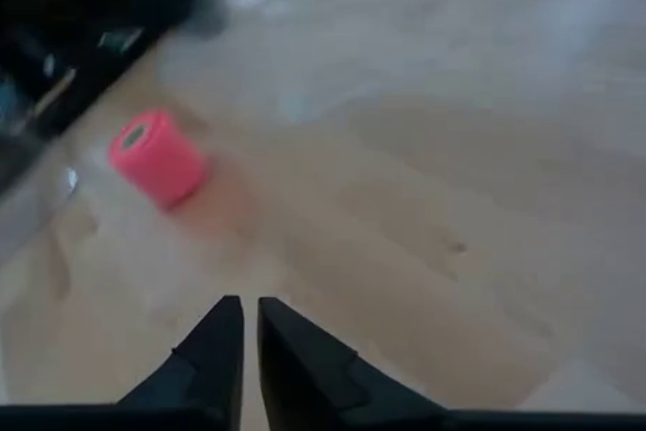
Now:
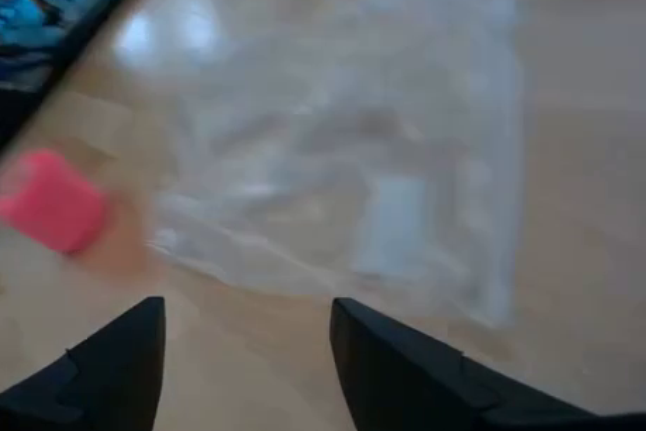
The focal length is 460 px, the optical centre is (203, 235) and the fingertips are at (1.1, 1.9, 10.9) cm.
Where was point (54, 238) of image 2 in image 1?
[160, 194]
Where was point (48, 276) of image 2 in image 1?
[145, 223]
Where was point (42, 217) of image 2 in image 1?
[157, 173]
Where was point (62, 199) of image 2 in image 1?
[176, 160]
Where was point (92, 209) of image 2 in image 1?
[195, 172]
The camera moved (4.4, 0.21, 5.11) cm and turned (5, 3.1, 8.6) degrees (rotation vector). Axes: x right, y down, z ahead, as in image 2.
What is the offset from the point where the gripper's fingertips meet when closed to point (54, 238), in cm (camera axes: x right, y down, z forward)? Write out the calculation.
Match in image 1: (160, 194)
Lens distortion: small
Corrected for the turn = (160, 194) rotated by (-5, -3.1, -8.6) degrees = (132, 243)
Disparity in x = 132 − 54 = 78 px
Pixels from centre = 132 − 203 = -71 px
Depth = (focal length × move right − pixels from centre × move ahead) ÷ disparity = (460 × 4.4 − (-71) × 5.11) ÷ 78 = (2024 − (-362.81)) ÷ 78 = 2386.81 ÷ 78 = 30.6 cm
Right of the camera = (x − centre x) × depth ÷ focal length = (54 − 203) × 30.6 ÷ 460 = -9.9 cm
Down from the camera = (y − centre y) × depth ÷ focal length = (238 − 235) × 30.6 ÷ 460 = 0.2 cm
From the fingertips = (right, down, depth) − fingertips = (-9.9, 0.2, 30.6) − (1.1, 1.9, 10.9) = (-11.0, -1.7, 19.7) cm
If I closed now, would that point be between the fingertips? no
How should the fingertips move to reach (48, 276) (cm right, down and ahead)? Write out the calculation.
Match in image 1: (145, 223)
Lens distortion: small
Corrected for the turn = (145, 223) rotated by (-5, -3.1, -8.6) degrees = (121, 274)
Disparity in x = 121 − 48 = 73 px
Pixels from centre = 121 − 203 = -82 px
Depth = (focal length × move right − pixels from centre × move ahead) ÷ disparity = (460 × 4.4 − (-82) × 5.11) ÷ 73 = (2024 − (-419.02)) ÷ 73 = 2443.02 ÷ 73 = 33.5 cm
Right of the camera = (x − centre x) × depth ÷ focal length = (48 − 203) × 33.5 ÷ 460 = -11.3 cm
Down from the camera = (y − centre y) × depth ÷ focal length = (276 − 235) × 33.5 ÷ 460 = 3.0 cm
From the fingertips = (right, down, depth) − fingertips = (-11.3, 3.0, 33.5) − (1.1, 1.9, 10.9) = (-12.4, 1.1, 22.6) cm
If I closed now, would that point be between the fingertips? no
